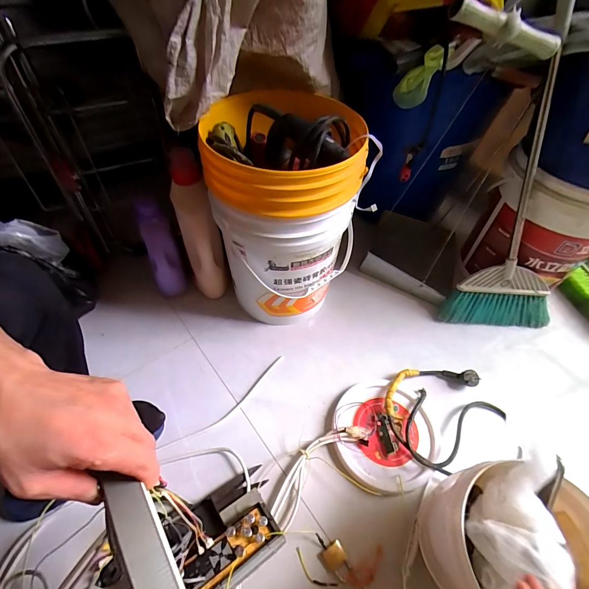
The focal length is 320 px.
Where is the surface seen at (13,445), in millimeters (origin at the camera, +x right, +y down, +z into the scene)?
(-190, 102, 218)

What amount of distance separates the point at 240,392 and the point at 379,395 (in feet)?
1.04

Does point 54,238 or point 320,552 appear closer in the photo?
point 320,552

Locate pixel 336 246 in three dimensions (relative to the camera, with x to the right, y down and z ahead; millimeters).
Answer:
(91, -104, 700)

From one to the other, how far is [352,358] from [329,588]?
43.2 cm

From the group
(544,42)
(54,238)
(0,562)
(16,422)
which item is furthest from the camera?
(54,238)

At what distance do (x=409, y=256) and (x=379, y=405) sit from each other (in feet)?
1.93

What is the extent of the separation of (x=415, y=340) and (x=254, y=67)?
70.3cm

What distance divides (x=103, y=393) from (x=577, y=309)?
3.846 ft

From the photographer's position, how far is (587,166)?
2.235 ft

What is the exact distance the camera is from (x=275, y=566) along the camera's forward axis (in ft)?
1.84

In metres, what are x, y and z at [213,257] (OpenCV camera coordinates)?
(-0.198, -0.091, 0.790)

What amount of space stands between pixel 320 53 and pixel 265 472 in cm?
80.0

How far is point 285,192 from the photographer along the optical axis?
49.6cm

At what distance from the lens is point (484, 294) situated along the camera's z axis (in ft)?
2.77

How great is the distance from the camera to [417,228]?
104.0 cm

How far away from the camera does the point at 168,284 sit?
84.1 centimetres

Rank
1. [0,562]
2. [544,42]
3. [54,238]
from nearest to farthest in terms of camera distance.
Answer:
[544,42] < [0,562] < [54,238]

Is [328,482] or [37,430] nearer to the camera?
[37,430]

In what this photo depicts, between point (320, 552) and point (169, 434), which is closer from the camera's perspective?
point (320, 552)

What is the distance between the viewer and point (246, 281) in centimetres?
74.0

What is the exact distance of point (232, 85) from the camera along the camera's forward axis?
537 millimetres

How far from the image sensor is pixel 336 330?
2.764 ft
